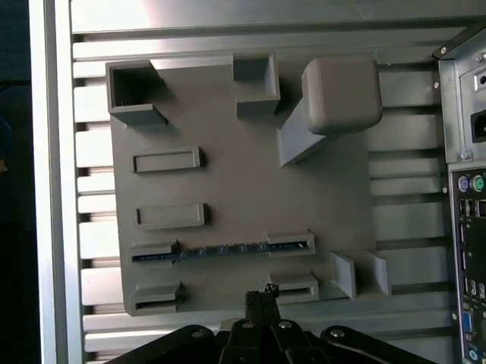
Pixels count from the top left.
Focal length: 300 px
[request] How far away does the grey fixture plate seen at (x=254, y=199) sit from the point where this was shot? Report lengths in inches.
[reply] 10.1
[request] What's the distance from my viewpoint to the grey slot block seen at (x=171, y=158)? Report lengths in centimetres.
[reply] 24.6
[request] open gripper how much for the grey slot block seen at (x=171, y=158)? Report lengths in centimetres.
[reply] 1.7
